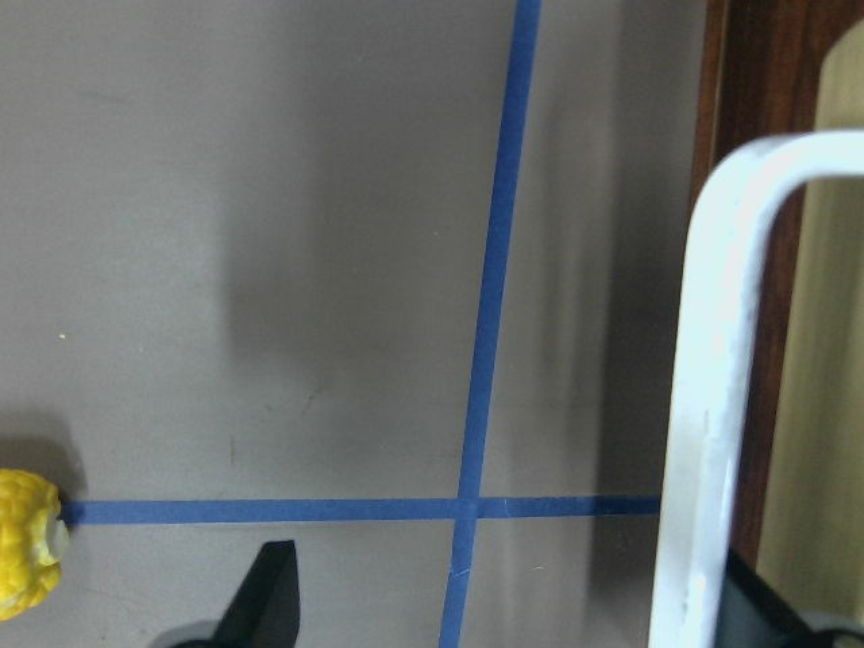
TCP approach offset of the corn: 0.042 m
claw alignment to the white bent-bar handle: right by 0.058 m, up by 0.089 m
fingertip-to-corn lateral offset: left by 0.145 m
